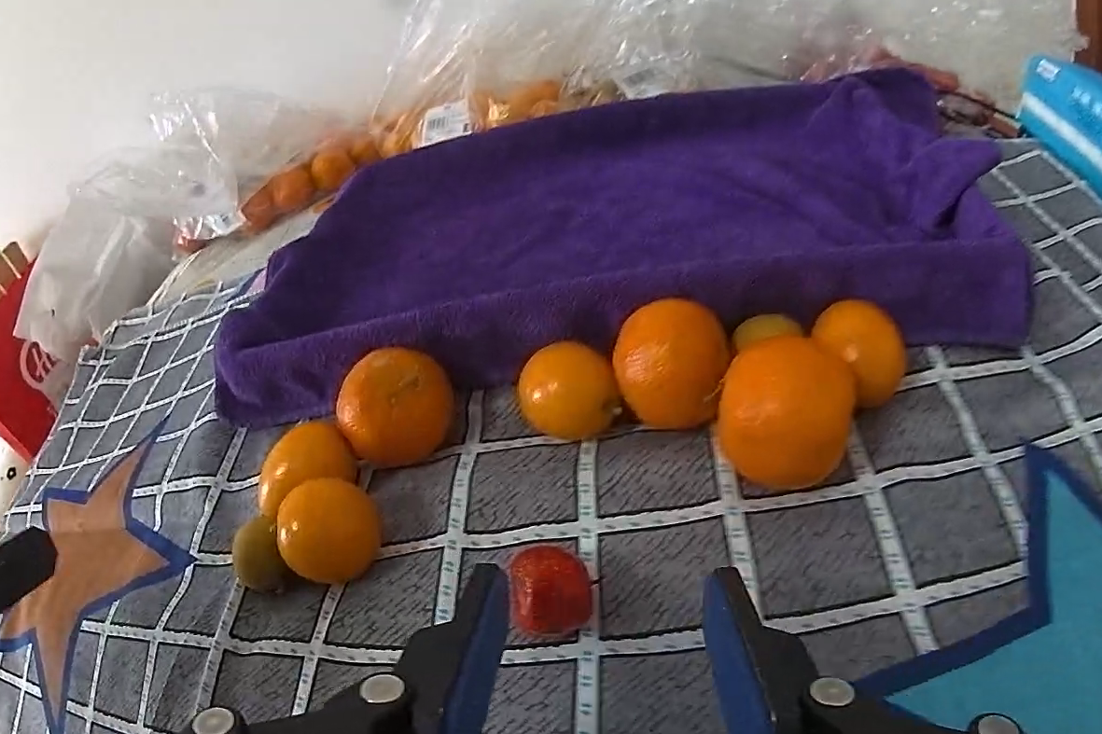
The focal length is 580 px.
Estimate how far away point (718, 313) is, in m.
0.188
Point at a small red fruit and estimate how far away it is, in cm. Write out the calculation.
Location: (551, 589)
Edge pixels: (547, 544), (555, 640)
Size in the image = sqrt((555 - 547)^2 + (640 - 544)^2) = 96 px
Real size ≈ 2.6 cm
Depth = focal length * real size / size in the image = 580 * 2.6 / 96 = 15.7 cm
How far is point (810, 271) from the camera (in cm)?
18.0
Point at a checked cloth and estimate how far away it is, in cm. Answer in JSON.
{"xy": [660, 491], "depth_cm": 18.0}
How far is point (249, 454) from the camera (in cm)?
22.8
